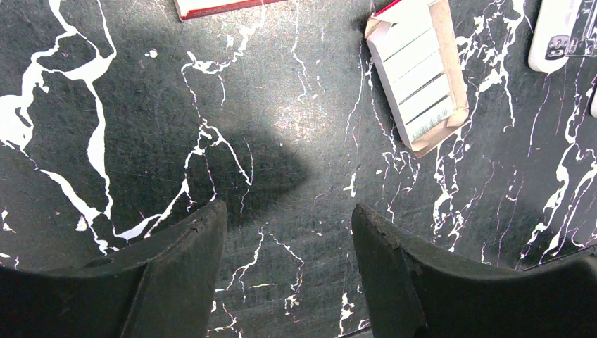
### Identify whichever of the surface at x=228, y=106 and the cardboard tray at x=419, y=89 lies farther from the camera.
The cardboard tray at x=419, y=89

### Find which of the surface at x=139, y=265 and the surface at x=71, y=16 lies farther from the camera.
The surface at x=71, y=16

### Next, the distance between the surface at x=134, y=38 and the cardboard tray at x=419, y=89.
~14.1 centimetres

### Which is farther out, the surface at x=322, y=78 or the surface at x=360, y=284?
The surface at x=360, y=284

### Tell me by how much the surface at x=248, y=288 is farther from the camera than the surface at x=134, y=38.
~6.8 centimetres

